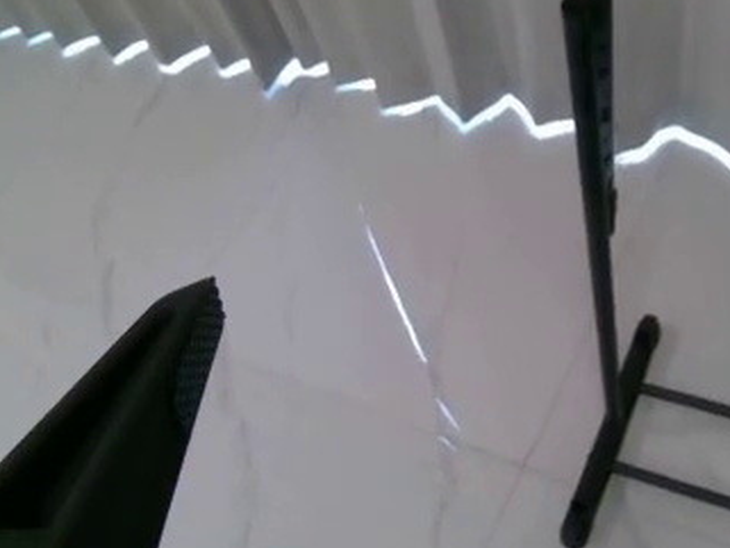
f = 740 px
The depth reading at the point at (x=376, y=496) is 1.12 meters.
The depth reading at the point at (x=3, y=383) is 1.49 meters.
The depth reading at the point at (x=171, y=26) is 1.95 meters.
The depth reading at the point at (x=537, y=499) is 1.04 meters.
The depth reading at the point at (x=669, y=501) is 0.98 meters.
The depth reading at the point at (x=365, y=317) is 1.33 meters.
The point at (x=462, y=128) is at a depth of 1.55 meters.
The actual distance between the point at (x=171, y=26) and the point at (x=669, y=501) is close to 1.62 meters.
